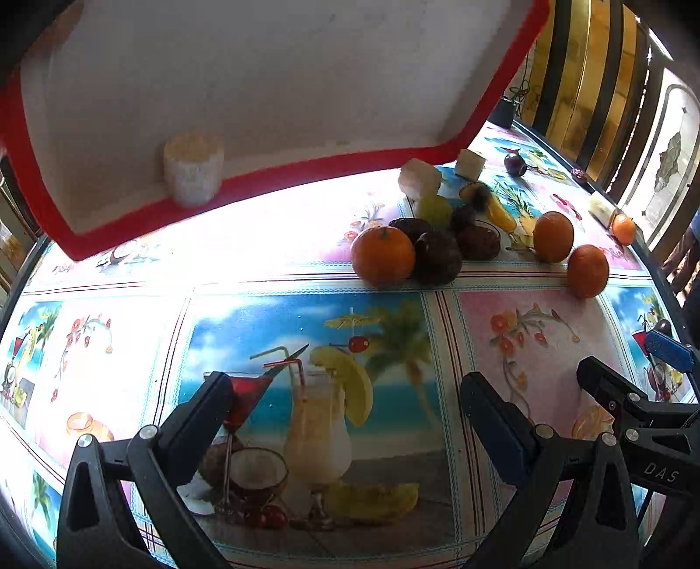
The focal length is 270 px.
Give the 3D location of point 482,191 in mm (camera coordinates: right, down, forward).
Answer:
(112, -87, 191)

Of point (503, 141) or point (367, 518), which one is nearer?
point (367, 518)

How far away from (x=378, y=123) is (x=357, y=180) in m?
0.06

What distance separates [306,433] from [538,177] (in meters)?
0.36

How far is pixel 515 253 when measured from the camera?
16.5 centimetres

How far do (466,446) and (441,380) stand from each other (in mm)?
33

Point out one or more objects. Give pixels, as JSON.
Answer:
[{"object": "tilted tray", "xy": [262, 79]}]

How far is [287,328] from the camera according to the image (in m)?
0.13

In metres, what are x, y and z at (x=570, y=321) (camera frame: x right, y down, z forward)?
(0.146, 0.017, 0.131)

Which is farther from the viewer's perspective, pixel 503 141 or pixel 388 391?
pixel 503 141

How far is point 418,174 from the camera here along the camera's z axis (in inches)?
6.76

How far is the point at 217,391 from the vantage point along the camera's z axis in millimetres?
93

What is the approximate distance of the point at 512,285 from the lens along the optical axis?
14.8cm

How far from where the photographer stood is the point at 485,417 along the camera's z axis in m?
0.08

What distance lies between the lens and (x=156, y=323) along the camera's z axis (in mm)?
130

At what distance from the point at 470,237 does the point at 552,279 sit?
2.91 inches

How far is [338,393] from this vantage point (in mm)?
112

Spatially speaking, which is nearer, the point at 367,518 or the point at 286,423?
the point at 367,518
